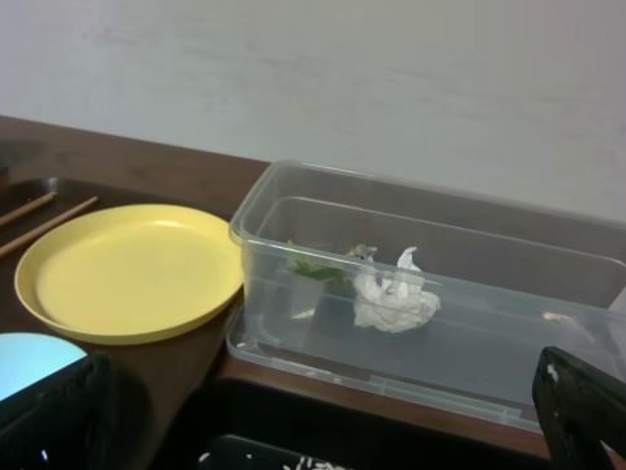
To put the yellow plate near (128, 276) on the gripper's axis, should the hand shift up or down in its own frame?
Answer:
down
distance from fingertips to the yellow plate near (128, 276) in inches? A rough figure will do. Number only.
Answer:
12
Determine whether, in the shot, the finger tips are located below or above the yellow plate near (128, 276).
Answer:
below
